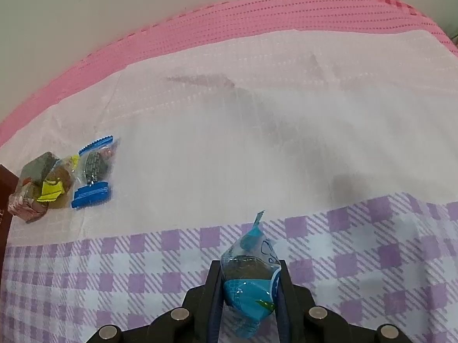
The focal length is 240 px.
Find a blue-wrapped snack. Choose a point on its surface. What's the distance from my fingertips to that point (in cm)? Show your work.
Where the fingertips would meet: at (249, 273), depth ≈ 12.9 cm
Blue-wrapped snack: at (250, 266), depth ≈ 10.4 cm
Forward = object depth − fingertip depth = 10.4 − 12.9 = -2.5 cm
Right of the fingertips ≈ 0.0 cm
Down from the fingertips ≈ -1.1 cm
Distance = √(forward² + right² + down²) = √((-2.5)² + 0.0² + (-1.1)²) = 2.7 cm
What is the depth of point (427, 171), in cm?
13.5
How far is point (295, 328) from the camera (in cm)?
7.2
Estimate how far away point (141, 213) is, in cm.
15.6
